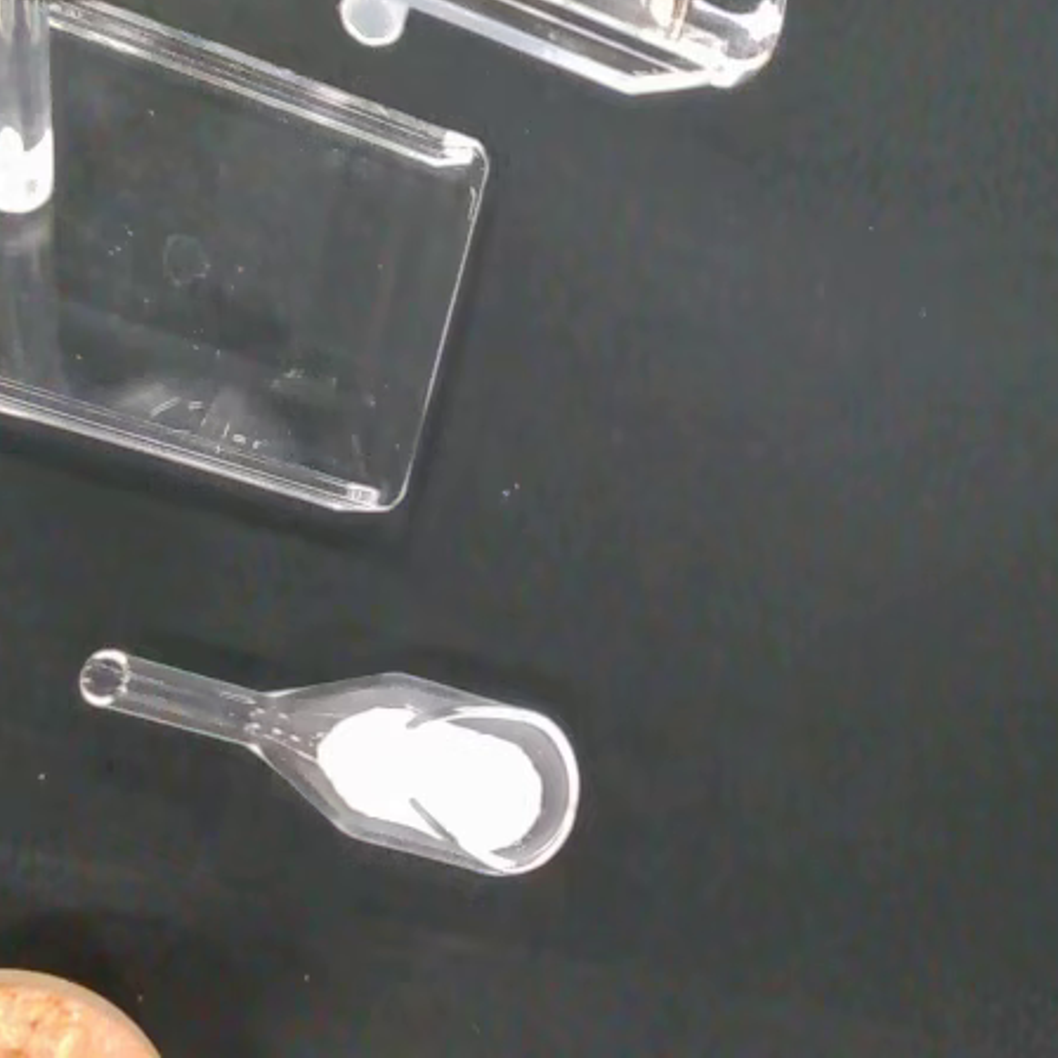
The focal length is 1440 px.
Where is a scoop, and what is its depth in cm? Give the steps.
Location: (414, 763)
Edge pixels: (81, 673), (574, 810)
Span in pixels = √((574 - 81)² + (810 - 673)²) = 512 px
Real span ≈ 10.9 cm
Distance from the camera = focal length × real span / span in pixels = 1440 × 10.9 / 512 = 30.7 cm
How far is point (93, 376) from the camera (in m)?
0.317
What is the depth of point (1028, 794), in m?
0.365
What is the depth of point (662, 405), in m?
0.358
